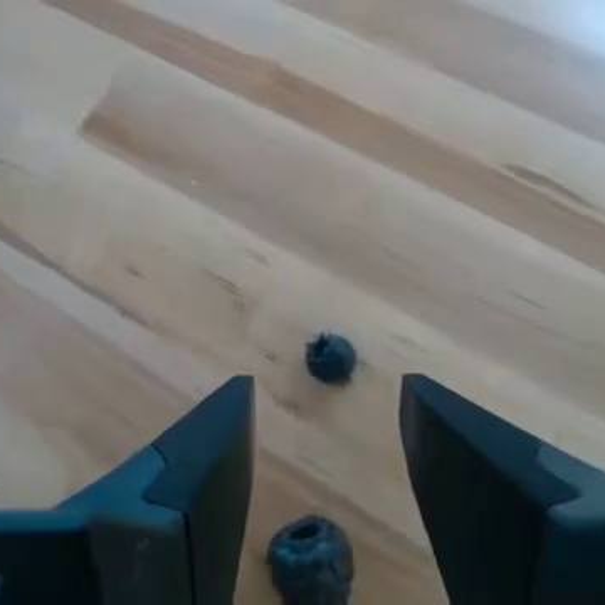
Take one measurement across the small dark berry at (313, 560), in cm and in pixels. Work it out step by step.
Actual size ≈ 2.2 cm
Edge pixels: (268, 560), (352, 560)
Size in the image = 352 - 268 = 84 px
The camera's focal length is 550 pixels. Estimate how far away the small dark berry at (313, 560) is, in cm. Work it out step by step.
Distance from the camera = focal length · actual size / size in the image = 550 · 2.2 / 84 = 14.4 cm
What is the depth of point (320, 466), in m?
0.163
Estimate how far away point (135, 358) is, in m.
0.176
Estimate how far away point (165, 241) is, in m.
0.188
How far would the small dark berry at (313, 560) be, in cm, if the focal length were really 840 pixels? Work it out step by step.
Distance from the camera = focal length · actual size / size in the image = 840 · 2.2 / 84 = 22.0 cm
